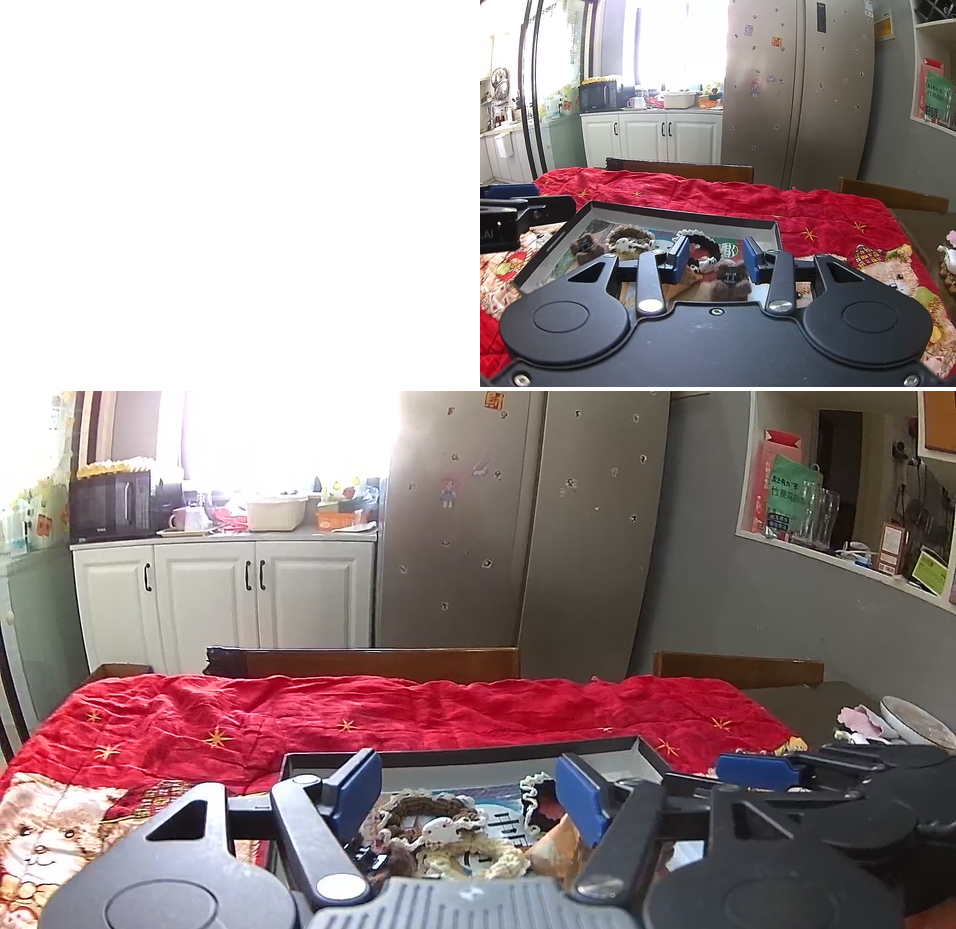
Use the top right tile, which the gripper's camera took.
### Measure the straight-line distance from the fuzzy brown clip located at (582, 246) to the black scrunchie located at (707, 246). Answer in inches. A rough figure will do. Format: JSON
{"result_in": 7}

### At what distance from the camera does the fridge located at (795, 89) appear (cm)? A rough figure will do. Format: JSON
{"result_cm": 112}

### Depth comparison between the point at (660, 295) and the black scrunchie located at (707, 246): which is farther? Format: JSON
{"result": "black scrunchie located at (707, 246)"}

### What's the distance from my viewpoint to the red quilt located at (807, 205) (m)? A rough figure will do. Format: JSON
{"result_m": 0.44}

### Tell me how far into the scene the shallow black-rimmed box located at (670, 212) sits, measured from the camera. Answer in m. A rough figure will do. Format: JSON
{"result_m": 0.34}

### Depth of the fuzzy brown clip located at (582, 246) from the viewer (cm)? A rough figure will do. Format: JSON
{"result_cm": 26}

